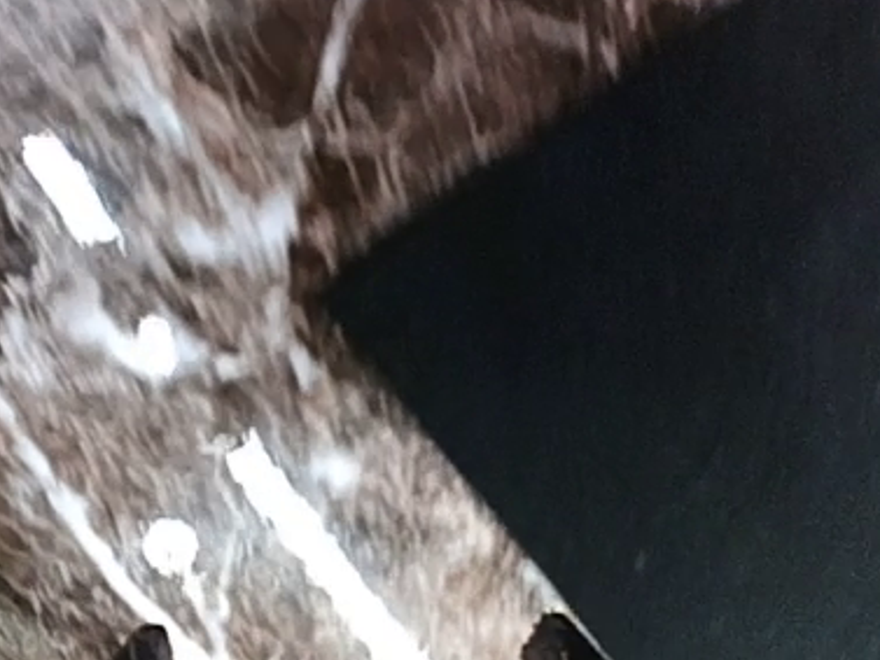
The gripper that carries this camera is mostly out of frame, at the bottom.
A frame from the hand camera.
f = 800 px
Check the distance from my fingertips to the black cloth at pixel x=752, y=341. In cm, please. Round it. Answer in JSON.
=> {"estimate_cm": 8}
